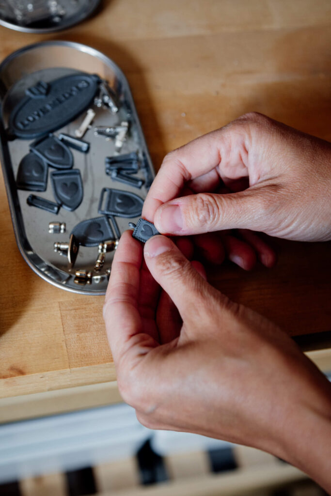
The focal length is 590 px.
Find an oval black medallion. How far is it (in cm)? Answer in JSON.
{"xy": [52, 105], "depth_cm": 35.4}
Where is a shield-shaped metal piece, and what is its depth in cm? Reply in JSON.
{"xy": [119, 203], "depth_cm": 32.2}
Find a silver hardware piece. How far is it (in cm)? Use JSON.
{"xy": [112, 131], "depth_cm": 34.7}
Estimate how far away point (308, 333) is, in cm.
29.4
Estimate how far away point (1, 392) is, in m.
0.27
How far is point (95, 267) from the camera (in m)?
0.30
